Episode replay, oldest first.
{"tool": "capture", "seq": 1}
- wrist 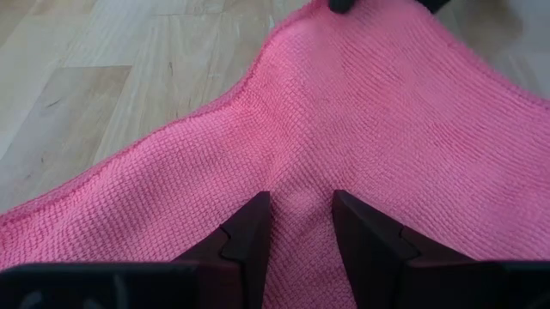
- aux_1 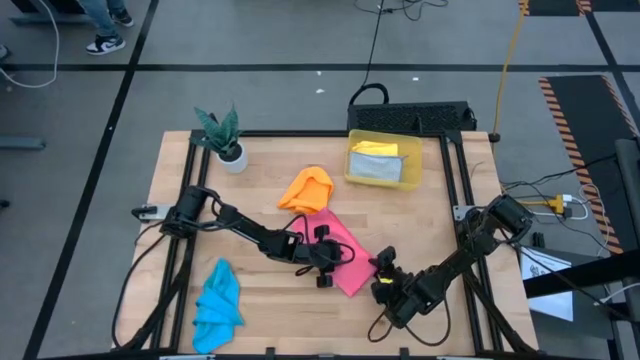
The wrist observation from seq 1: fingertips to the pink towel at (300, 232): 1.2 centimetres.
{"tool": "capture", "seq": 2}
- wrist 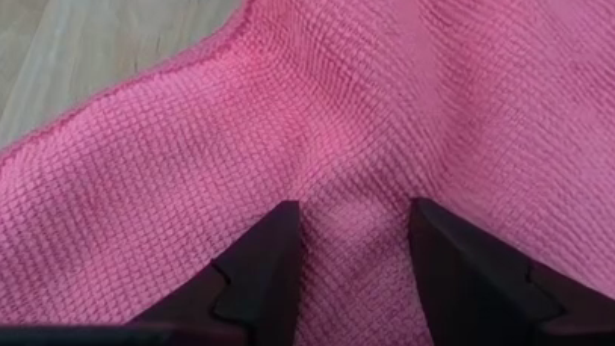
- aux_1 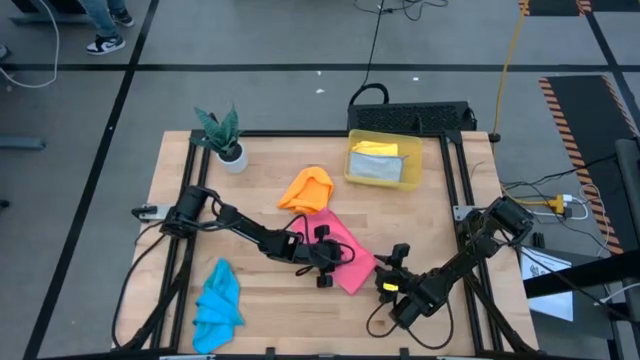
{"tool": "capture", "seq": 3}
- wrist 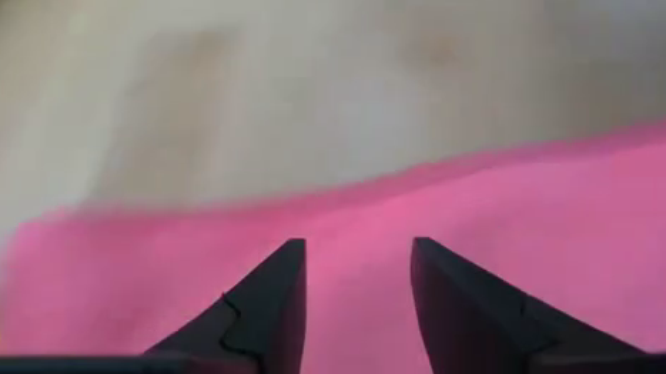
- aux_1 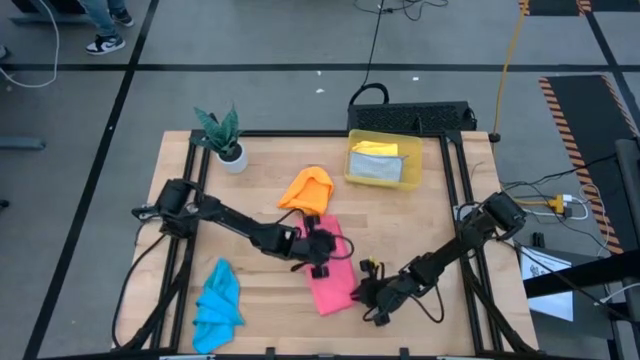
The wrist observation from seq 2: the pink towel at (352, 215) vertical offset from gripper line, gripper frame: 0.4 centimetres up.
